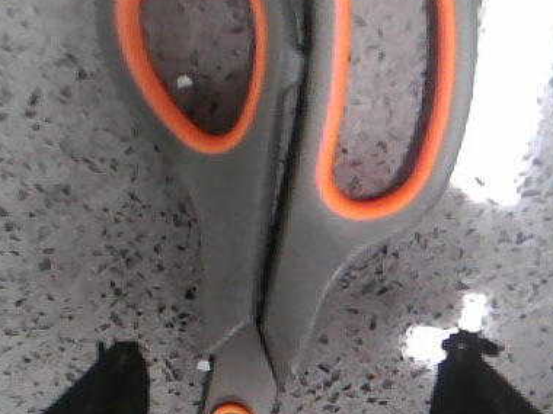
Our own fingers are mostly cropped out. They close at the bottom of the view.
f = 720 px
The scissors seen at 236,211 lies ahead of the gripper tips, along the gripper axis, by 1.7 in.
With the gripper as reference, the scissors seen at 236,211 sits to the left.
